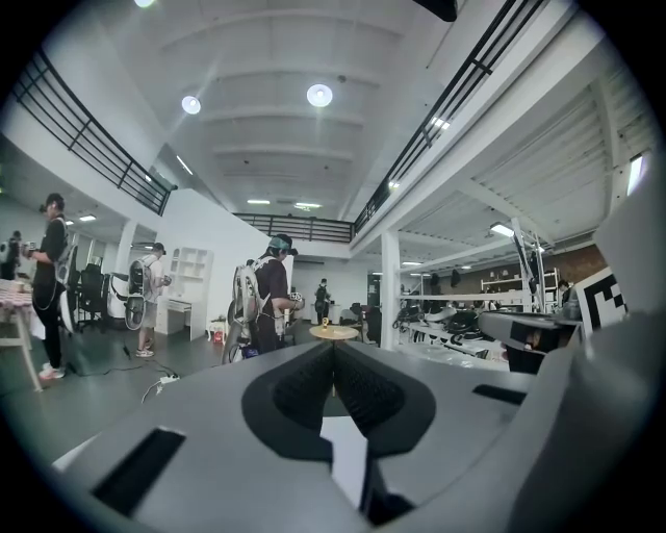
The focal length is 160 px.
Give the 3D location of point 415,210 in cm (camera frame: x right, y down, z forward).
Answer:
(137.6, -87.5, 236.2)

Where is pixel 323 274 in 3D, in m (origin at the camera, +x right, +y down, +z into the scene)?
(-0.397, 0.454, 6.691)

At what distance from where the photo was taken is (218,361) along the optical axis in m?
2.217

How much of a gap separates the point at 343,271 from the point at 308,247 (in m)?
1.934

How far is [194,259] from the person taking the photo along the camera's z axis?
339.2 centimetres

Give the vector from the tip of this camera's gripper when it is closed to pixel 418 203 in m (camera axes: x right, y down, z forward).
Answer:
(1.308, -0.972, 2.036)

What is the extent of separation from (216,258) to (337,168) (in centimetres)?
640.7

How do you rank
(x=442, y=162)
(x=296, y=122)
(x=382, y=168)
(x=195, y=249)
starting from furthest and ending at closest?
(x=382, y=168)
(x=296, y=122)
(x=195, y=249)
(x=442, y=162)

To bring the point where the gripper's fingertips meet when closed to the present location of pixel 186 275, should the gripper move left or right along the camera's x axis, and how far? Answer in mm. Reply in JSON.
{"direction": "left", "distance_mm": 3809}

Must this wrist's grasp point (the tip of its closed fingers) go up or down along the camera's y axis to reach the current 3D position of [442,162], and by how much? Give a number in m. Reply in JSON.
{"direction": "up", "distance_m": 1.346}

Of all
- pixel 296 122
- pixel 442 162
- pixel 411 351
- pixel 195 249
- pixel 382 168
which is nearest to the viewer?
pixel 442 162

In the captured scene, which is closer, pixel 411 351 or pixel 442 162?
pixel 442 162

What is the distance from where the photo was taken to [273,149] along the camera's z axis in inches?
225.12

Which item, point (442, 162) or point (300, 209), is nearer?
point (442, 162)

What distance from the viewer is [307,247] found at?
6.030 m

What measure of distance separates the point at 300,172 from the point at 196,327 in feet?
24.846

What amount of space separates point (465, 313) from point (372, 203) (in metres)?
4.282

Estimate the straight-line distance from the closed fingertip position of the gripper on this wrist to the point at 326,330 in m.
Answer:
2.088

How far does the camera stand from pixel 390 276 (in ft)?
10.042

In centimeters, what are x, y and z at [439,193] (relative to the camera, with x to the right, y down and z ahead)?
(148.6, -98.0, 183.6)

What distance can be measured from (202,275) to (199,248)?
0.758 meters

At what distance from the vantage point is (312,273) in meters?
6.606

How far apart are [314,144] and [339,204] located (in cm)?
442.3

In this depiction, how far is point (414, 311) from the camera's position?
2.625 metres

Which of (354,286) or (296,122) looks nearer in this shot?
(296,122)

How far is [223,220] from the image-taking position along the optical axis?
12.581 ft

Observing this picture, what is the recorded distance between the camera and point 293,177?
24.422 ft
